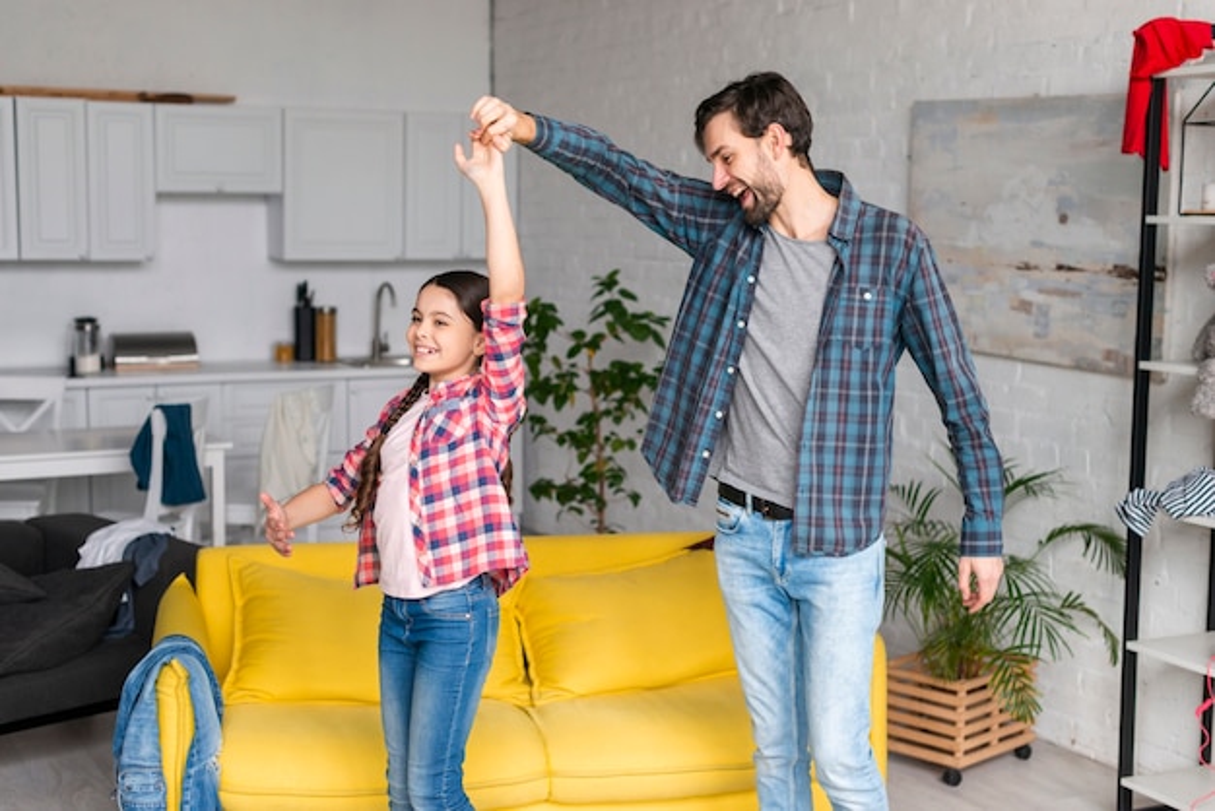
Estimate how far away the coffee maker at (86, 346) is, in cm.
720.3
